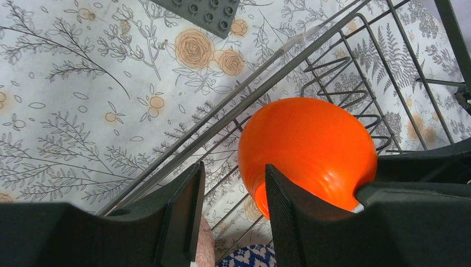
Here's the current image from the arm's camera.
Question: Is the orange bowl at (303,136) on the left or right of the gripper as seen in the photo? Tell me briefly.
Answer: Right, judging by the image.

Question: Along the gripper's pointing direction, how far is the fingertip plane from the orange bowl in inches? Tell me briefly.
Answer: 0.8 inches in the pointing direction.

